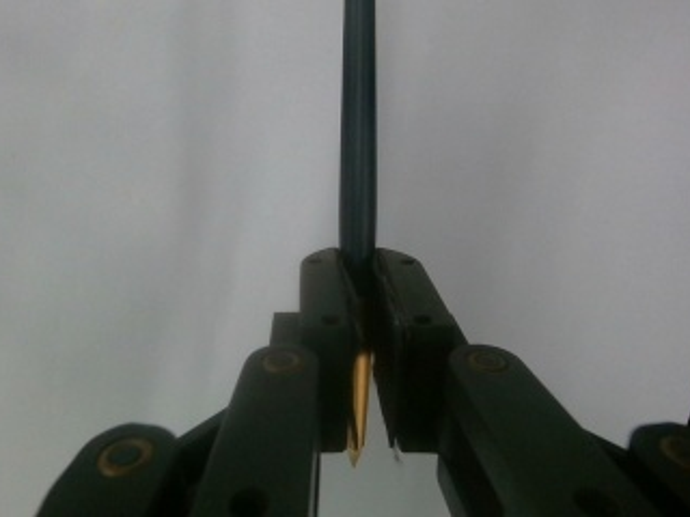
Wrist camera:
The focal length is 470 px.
The camera sees pixel (x=126, y=261) at a depth of 6.3 in.
Relative to the camera, the dark shaft near (x=356, y=130) sits at a depth of 3.6 in.
Looking through the camera, pixel (x=626, y=345) is about 7.6 in away.
Along the optical axis, pixel (x=484, y=119) is offset behind pixel (x=300, y=390) by 4.5 in.
